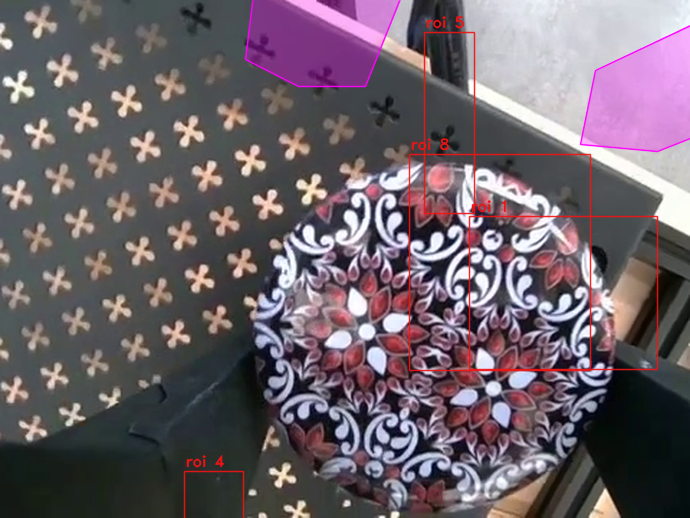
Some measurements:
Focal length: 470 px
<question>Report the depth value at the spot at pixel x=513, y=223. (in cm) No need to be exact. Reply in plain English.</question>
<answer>Maybe 7 cm.</answer>
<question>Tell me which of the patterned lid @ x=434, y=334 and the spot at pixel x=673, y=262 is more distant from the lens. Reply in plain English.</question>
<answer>The spot at pixel x=673, y=262 sits farther back.</answer>
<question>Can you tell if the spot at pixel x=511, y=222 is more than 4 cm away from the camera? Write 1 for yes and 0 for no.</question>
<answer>1</answer>
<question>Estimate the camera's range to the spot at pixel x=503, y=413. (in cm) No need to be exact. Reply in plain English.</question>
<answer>Approximately 8 cm.</answer>
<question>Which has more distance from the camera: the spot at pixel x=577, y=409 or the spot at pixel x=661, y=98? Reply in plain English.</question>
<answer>The spot at pixel x=661, y=98 sits farther back.</answer>
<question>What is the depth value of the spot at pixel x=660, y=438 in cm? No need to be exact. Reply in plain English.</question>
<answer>I'd estimate 7 cm.</answer>
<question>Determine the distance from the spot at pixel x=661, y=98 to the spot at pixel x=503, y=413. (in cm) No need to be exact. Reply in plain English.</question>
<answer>roughly 116 cm</answer>
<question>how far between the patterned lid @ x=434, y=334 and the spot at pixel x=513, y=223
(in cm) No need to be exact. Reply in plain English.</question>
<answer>The distance is about 2 cm.</answer>
